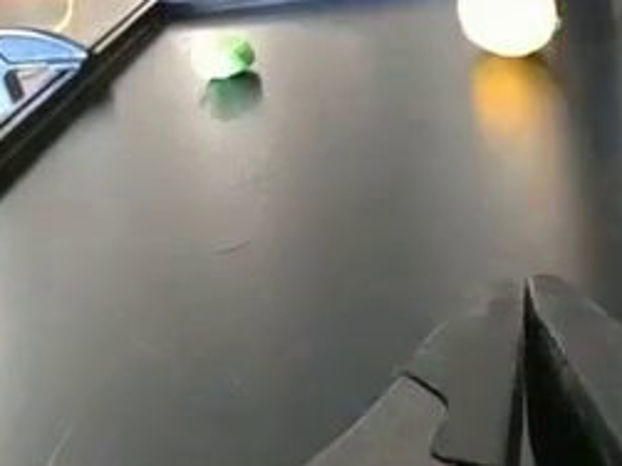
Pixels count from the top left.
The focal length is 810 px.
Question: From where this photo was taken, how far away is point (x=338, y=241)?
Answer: ~36.3 centimeters

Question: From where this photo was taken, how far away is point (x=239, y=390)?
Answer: ~29.8 centimeters

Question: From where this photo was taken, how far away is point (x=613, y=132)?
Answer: ~38.3 centimeters

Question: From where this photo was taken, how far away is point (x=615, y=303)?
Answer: ~28.3 centimeters

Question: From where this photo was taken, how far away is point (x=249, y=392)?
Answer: ~29.6 centimeters

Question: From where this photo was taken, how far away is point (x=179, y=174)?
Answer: ~45.7 centimeters

